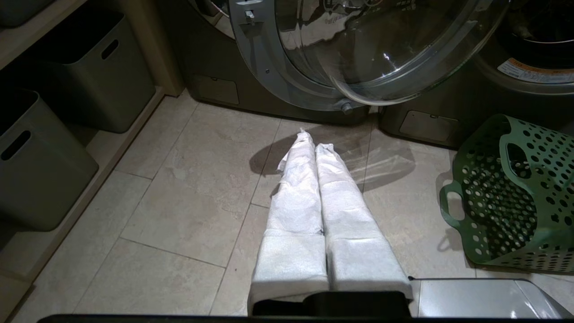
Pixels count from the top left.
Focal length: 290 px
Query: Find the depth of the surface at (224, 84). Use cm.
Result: 110.0cm.
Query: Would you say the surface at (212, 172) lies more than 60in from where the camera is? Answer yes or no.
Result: No.
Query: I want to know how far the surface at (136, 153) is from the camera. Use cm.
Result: 110.3cm.
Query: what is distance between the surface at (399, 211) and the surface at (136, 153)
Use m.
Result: 0.966m.
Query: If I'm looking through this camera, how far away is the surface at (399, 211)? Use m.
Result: 0.948m.
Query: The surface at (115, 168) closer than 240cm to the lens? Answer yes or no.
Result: Yes.
